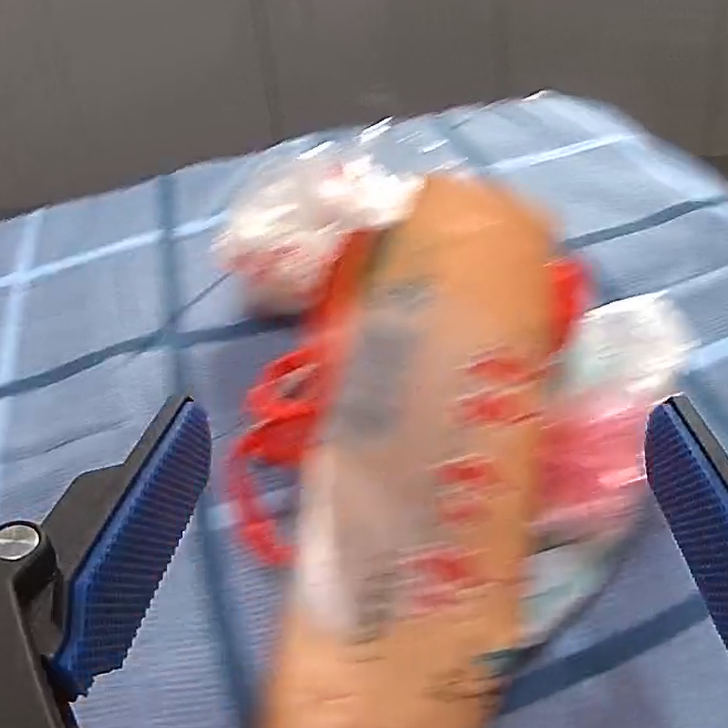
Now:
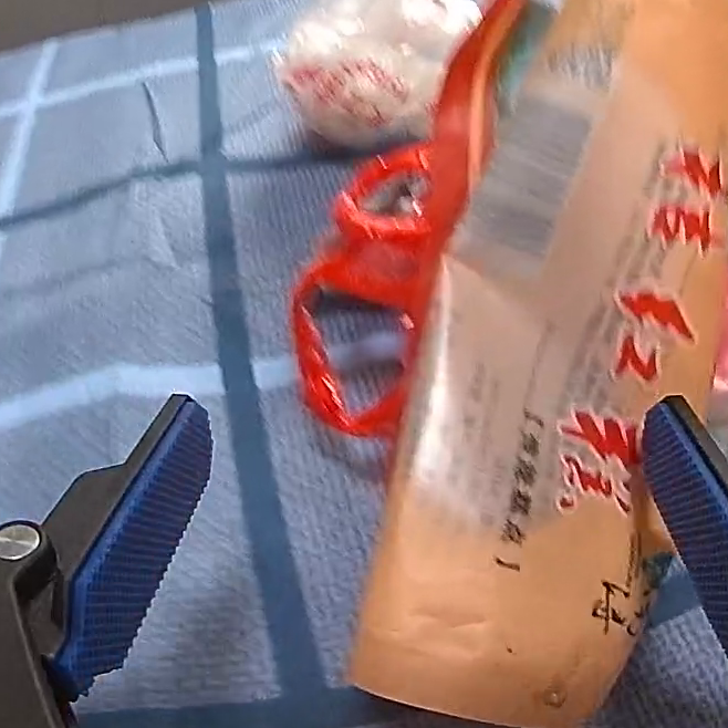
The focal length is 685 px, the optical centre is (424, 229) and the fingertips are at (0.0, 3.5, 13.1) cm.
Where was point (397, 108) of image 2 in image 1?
[323, 282]
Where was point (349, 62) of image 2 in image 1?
[276, 246]
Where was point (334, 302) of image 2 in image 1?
[266, 461]
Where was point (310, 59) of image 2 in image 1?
[243, 245]
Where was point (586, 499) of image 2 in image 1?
[431, 612]
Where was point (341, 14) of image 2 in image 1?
[268, 201]
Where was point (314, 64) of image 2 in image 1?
[247, 250]
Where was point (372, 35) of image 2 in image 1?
[296, 218]
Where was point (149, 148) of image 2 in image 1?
[123, 322]
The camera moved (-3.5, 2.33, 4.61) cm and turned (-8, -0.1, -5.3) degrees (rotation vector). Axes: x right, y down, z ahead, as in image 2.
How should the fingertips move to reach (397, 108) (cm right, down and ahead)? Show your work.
Match in image 1: (323, 282)
Lens distortion: small
With the camera's turn undone = (323, 282) rotated by (8, 0.1, 5.3) degrees = (324, 177)
Parallax in x = 324 - 397 = -73 px
Pixels from centre = 324 - 424 = -100 px
Depth = (focal length × move right - pixels from centre × move ahead) / parallax = (685 × (-3.5) - (-100) × 4.61) / (-73) = (-2397.5 - (-461)) / (-73) = -1936.5 / (-73) = 26.5 cm
Right of the camera = (x - centre x) × depth / focal length = (397 - 424) × 26.5 / 685 = -1.0 cm
Down from the camera = (y - centre y) × depth / focal length = (108 - 229) × 26.5 / 685 = -4.7 cm
Offset = (right, down, depth) - fingertips = (-1.0, -4.7, 26.5) - (0.0, 3.5, 13.1) = (-1.0, -8.2, 13.4) cm
Between the fingers? no
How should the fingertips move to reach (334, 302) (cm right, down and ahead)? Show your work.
Match in image 1: (266, 461)
Lens distortion: too large to triangulate
Depth ≈ 22.3 cm
Right of the camera = (x - centre x) × depth / focal length = (334 - 424) × 22.3 / 685 = -2.9 cm
Down from the camera = (y - centre y) × depth / focal length = (302 - 229) × 22.3 / 685 = 2.4 cm
Offset = (right, down, depth) - fingertips = (-2.9, 2.4, 22.3) - (0.0, 3.5, 13.1) = (-2.9, -1.1, 9.2) cm
Between the fingers? no
